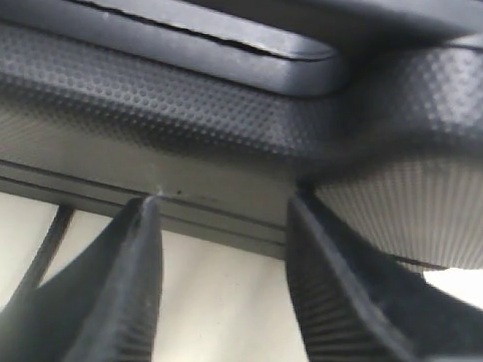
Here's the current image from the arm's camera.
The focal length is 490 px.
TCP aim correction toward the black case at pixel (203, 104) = 0.5 centimeters left / 3.9 centimeters up
